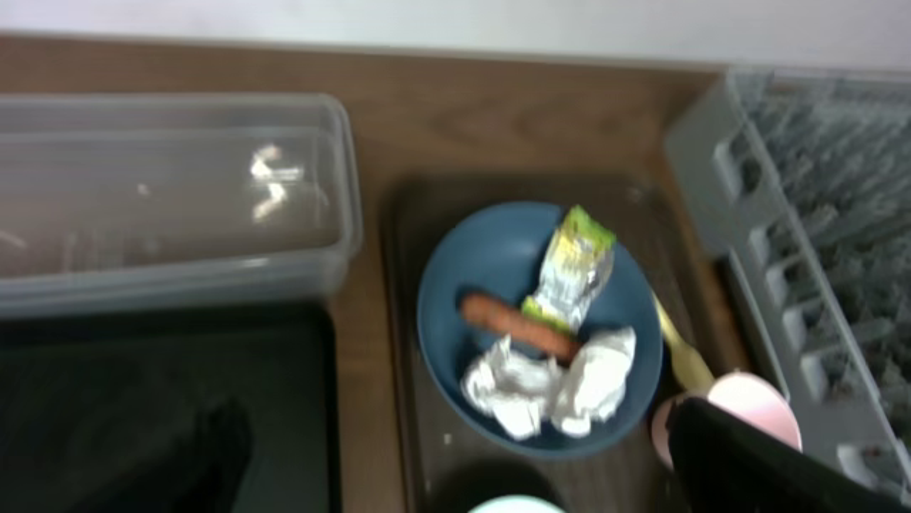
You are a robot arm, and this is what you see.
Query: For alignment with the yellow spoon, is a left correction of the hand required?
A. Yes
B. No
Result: B. No
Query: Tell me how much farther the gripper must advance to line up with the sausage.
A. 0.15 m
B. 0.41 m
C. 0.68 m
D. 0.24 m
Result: D. 0.24 m
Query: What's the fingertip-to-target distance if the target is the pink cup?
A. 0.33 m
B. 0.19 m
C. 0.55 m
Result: A. 0.33 m
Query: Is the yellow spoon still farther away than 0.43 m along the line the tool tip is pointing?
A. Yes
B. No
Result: B. No
